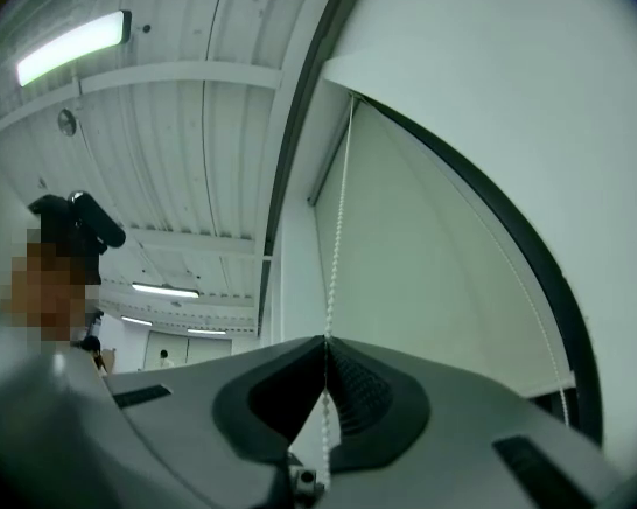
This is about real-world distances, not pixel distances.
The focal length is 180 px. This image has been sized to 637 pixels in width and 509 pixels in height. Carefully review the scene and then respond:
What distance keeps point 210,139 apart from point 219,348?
5.966 m

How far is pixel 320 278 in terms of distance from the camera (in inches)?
36.77

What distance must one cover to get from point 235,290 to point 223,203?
1.905 metres

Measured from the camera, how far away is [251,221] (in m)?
1.764

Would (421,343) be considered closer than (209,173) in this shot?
Yes

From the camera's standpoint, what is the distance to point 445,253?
1.114 feet

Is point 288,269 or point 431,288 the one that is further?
point 288,269

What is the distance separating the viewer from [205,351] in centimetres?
470.7

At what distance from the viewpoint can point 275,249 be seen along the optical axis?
1.838m

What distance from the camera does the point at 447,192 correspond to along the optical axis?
0.330 meters

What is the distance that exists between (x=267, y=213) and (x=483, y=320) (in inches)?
60.31

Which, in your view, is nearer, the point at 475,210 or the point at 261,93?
the point at 475,210

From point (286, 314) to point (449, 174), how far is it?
78.5cm

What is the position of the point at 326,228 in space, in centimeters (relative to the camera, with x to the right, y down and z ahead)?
(4.3, -15.0, 99.5)

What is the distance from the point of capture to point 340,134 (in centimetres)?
84.2

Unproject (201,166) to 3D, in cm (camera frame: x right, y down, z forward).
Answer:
(-96.2, -70.5, 119.8)

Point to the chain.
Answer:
[341,215]

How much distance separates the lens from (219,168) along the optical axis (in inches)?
49.05
